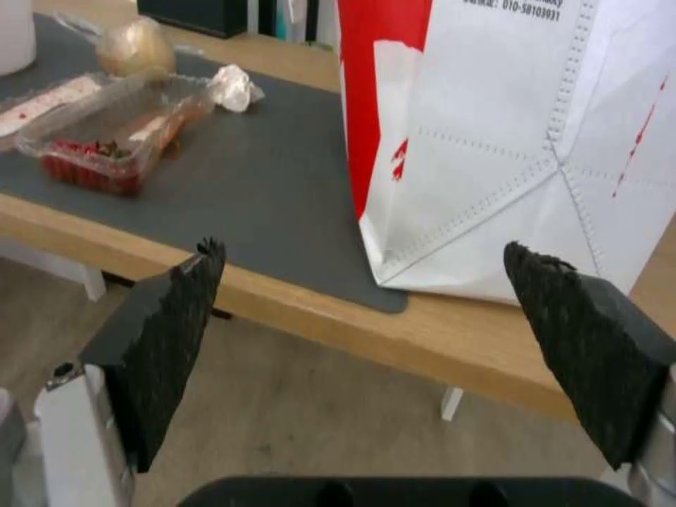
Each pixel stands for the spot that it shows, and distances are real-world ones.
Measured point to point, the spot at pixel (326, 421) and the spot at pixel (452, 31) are 97.7 centimetres apart.
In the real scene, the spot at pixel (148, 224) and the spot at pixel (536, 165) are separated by 29.2 centimetres, point to point.
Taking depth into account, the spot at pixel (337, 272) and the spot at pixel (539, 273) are 18.7 centimetres apart.
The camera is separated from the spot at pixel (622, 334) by 7.7 centimetres.
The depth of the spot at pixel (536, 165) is 21.9 centimetres.
